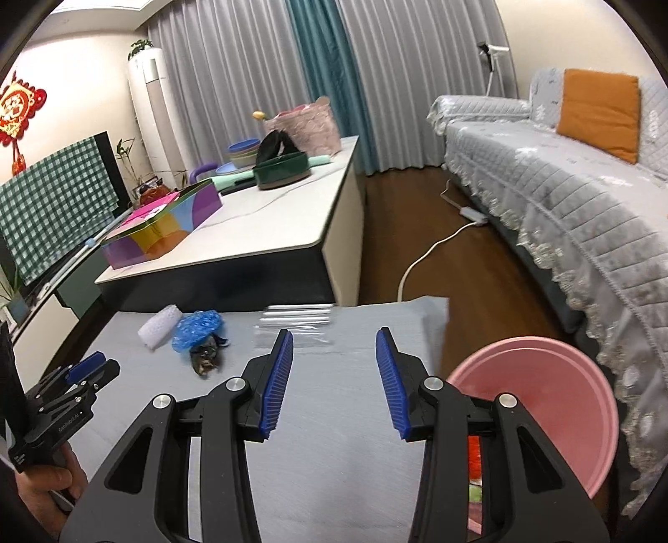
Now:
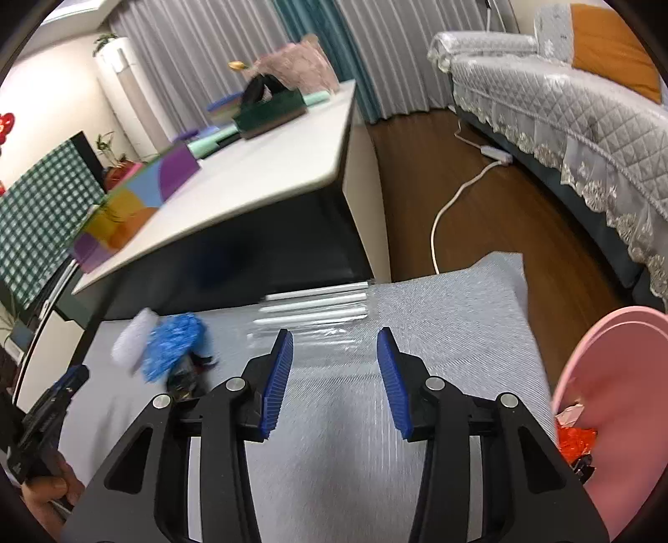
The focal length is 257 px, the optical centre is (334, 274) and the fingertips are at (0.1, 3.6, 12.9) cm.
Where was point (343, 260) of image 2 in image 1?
[319, 290]
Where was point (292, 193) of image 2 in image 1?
[291, 248]
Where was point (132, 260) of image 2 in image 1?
[167, 268]
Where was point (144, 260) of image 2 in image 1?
[174, 270]
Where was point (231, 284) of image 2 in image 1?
[240, 296]
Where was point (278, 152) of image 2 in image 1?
[285, 213]
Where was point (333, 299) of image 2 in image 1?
[313, 311]
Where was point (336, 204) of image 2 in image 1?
[318, 257]
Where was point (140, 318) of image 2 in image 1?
[168, 311]
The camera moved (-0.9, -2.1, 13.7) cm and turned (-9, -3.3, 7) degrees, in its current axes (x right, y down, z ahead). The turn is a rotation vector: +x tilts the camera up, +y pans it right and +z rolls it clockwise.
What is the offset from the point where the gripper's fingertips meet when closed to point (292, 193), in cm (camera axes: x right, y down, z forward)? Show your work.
Same point in image 1: (291, 248)
Lens distortion: too large to triangulate
Estimated depth ≈ 15.6 cm
Right of the camera ≈ -2.6 cm
Down from the camera ≈ -5.1 cm
From the fingertips = (right, down, depth) − fingertips = (-2.6, -5.1, 15.6) − (0.1, 3.6, 12.9) = (-2.7, -8.7, 2.7) cm
Between the fingers? no
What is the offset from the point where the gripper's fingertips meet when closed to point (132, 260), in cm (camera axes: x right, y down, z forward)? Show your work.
Same point in image 1: (167, 268)
Lens distortion: too large to triangulate
Estimated depth ≈ 21.7 cm
Right of the camera ≈ -22.0 cm
Down from the camera ≈ -1.5 cm
From the fingertips = (right, down, depth) − fingertips = (-22.0, -1.5, 21.7) − (0.1, 3.6, 12.9) = (-22.1, -5.1, 8.8) cm
Between the fingers? no
